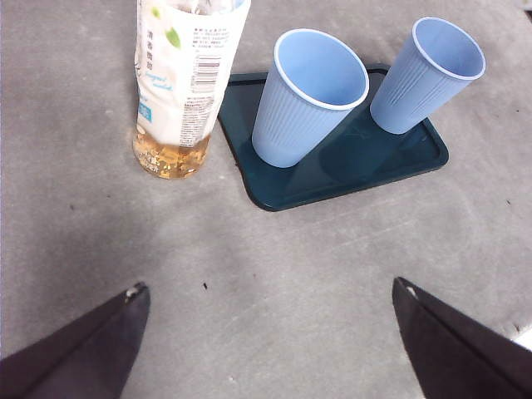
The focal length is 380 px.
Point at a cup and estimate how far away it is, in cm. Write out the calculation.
Location: (318, 81)
Endpoints: (296, 163), (330, 35)
Span in the image = sqrt((330 - 296)^2 + (163 - 35)^2) = 132 px
Real span: about 12.1 cm
Distance from the camera = focal length * real span / span in the image = 380 * 12.1 / 132 = 34.8 cm
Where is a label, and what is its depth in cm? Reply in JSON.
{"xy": [185, 51], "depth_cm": 22.4}
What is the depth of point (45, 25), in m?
0.394
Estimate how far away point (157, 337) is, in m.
0.293
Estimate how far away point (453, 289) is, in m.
0.399
